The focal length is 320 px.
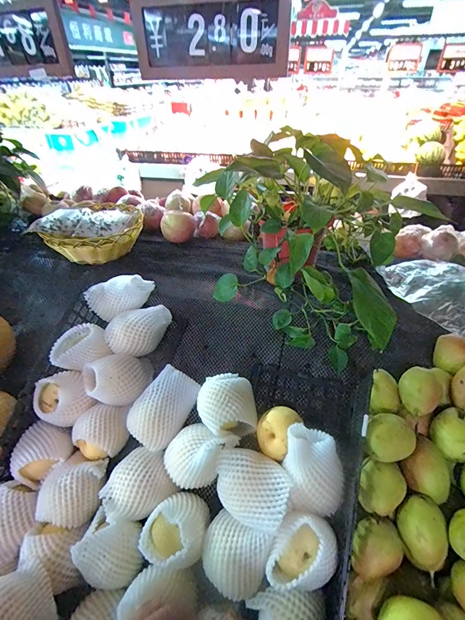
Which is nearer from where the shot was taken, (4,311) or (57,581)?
(57,581)

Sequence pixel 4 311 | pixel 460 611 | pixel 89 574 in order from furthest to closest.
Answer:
pixel 4 311
pixel 89 574
pixel 460 611

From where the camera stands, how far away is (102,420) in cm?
55.4

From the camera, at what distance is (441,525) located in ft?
1.311

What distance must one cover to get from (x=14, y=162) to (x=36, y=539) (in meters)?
1.123

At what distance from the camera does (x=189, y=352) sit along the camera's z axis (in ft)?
2.195

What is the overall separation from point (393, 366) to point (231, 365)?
0.978ft

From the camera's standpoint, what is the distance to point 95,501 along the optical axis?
521 mm

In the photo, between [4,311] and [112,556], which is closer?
[112,556]

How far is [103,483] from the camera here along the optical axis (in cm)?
52.9

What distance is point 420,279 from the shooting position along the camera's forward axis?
73.0 centimetres

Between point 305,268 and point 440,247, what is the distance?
567mm

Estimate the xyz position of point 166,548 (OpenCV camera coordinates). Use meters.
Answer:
(-0.096, 0.348, 0.470)

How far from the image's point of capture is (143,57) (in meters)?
0.591

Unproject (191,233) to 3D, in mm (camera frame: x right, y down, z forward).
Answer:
(-123, -230, 966)

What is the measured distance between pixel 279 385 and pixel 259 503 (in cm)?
21.2

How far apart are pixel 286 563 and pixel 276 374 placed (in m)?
0.286

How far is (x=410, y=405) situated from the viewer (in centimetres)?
48.1

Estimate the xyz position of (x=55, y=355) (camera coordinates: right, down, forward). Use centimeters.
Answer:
(-31.8, 8.2, 58.0)

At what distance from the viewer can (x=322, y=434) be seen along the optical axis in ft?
1.576

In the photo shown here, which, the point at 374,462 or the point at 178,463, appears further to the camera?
the point at 178,463

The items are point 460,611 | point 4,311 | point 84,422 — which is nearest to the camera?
point 460,611

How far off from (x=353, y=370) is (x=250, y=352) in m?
0.195
